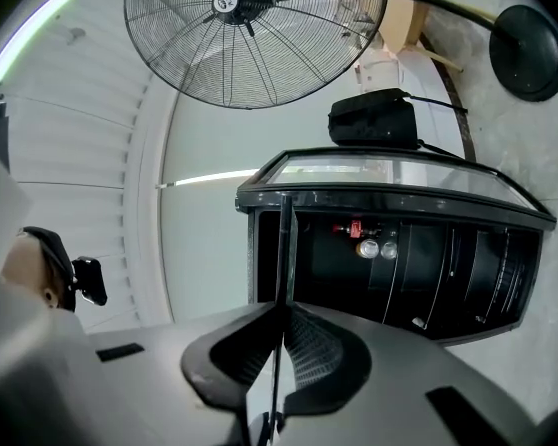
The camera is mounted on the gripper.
Measure how much further back the point at <174, 169> is relative to the point at <287, 144>. In cm, please. Number only.
Answer:
41.4
Measure how much further back the point at <270, 119> is relative to the point at <307, 201>. In cm, please. Number only.
Answer:
73.4
Measure how much further back the point at <165, 203> is relative to the point at <414, 254>. In cm, please. Number only.
Answer:
97.2
How far from the camera would you say the point at <207, 197> is, in cm? Number only.
Answer:
122.8
Report the point-to-point distance between the point at <414, 254> and the point at <287, 144>. In cm, please. Number only.
Answer:
97.4
Measure how far the point at <307, 201> and the point at <165, 203> are from each other. In cm, please. Number only.
Answer:
176.9
